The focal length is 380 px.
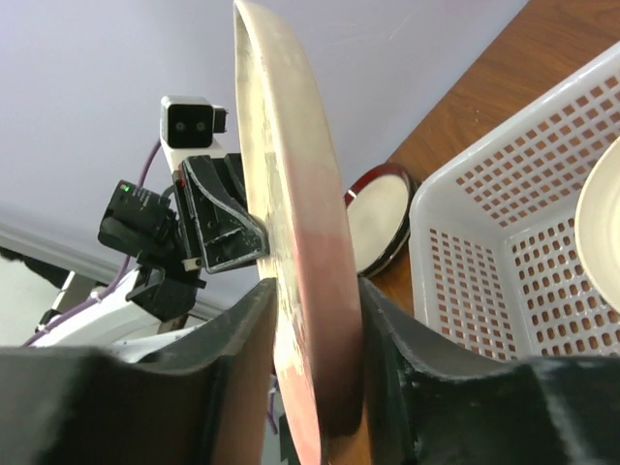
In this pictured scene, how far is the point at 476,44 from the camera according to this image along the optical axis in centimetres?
59.6

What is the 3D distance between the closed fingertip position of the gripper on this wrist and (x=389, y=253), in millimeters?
375

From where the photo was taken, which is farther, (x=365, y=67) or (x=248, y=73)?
(x=365, y=67)

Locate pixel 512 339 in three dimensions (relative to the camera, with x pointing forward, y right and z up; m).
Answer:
(0.334, 0.172, -0.089)

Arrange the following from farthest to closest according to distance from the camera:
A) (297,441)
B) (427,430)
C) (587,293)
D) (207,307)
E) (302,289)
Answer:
(207,307), (587,293), (297,441), (302,289), (427,430)

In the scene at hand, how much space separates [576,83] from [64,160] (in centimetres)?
74.4

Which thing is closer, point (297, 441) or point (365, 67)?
point (297, 441)

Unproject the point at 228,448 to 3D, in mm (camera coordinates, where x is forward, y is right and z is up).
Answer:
(78, -19, -43)

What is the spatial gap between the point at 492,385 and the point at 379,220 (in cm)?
55.7

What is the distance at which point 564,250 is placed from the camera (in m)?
0.343

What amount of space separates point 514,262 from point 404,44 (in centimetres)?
39.9

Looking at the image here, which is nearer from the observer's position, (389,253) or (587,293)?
(587,293)

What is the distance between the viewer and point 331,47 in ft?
1.937

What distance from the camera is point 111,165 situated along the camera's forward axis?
674 millimetres

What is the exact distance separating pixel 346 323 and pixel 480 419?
0.050 meters

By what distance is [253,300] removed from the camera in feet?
0.374

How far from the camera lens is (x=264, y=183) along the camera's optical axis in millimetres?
249

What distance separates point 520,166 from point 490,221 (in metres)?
0.068

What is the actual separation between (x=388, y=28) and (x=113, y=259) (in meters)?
0.687

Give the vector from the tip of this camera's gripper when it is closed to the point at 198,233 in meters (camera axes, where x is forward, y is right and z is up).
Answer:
(0.172, -0.099, 0.022)

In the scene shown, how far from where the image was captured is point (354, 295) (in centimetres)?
9.5

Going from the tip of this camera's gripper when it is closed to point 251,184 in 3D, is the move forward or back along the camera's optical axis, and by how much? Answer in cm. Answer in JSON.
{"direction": "forward", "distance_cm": 12.0}

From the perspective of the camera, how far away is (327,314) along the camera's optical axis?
3.61 inches

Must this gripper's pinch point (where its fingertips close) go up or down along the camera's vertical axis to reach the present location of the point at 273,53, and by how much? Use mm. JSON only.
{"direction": "up", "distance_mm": 69}

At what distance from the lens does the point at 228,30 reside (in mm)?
562

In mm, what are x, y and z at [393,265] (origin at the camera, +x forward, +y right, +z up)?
(540, 107, -39)

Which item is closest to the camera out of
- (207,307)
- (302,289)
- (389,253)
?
(302,289)
